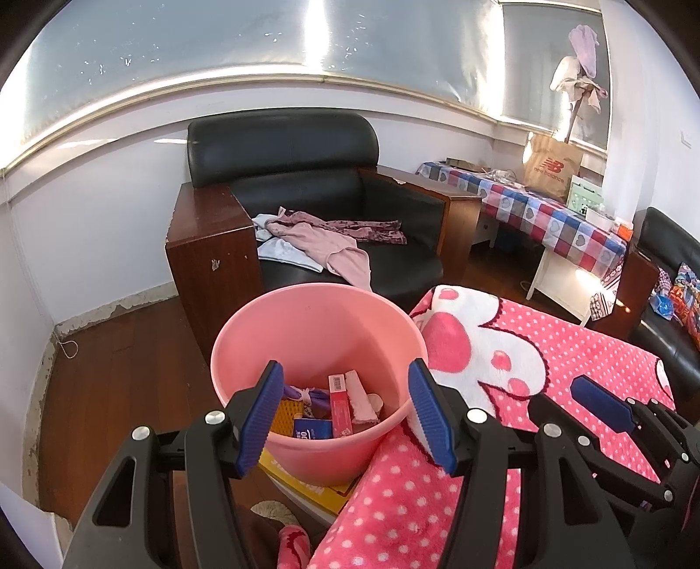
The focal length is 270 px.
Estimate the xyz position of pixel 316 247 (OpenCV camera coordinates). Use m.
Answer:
(-0.084, -0.134, 0.722)

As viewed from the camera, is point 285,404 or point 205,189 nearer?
point 285,404

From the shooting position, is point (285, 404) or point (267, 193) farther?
point (267, 193)

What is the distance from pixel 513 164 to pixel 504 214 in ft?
3.14

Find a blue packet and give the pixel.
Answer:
(312, 428)

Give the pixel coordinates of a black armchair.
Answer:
[315,210]

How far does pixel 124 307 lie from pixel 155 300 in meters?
0.19

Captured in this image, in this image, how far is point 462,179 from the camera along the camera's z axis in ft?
4.37

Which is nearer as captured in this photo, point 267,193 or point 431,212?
point 431,212

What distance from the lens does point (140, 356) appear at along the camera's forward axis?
83.9 cm

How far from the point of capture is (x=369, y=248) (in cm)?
78.8

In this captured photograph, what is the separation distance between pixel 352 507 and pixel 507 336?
0.29m

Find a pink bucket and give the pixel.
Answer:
(320, 324)

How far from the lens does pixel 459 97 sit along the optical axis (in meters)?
1.33

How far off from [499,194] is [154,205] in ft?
5.41

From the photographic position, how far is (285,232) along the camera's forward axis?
2.584 ft

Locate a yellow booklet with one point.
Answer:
[302,482]

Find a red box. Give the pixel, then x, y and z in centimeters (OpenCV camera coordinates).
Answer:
(339, 405), at (-1.1, 14.5, 34.2)

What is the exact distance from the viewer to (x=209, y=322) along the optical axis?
20.77 inches

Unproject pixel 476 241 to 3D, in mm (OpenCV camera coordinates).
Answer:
(850, -371, 1618)

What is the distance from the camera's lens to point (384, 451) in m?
0.21

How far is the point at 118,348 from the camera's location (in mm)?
853

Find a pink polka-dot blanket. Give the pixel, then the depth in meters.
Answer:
[503,350], 0.303 meters
